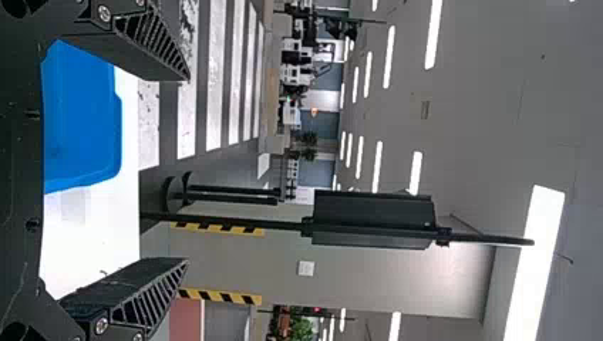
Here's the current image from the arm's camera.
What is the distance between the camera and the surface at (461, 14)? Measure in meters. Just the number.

3.19

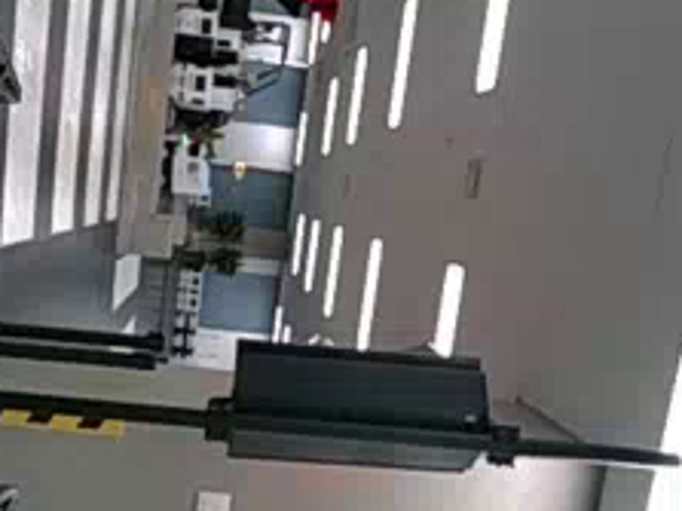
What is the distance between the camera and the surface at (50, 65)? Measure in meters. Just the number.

3.42

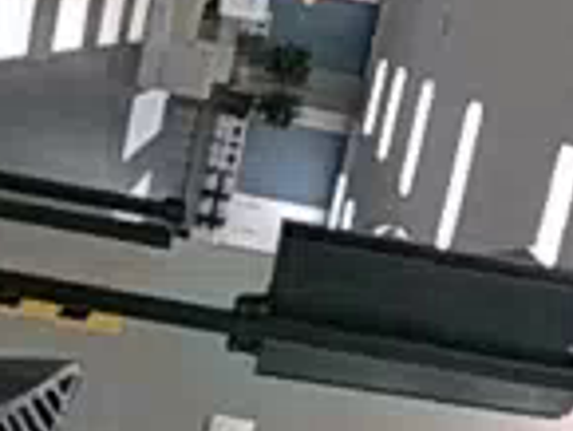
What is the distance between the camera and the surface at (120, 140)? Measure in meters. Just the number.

5.71

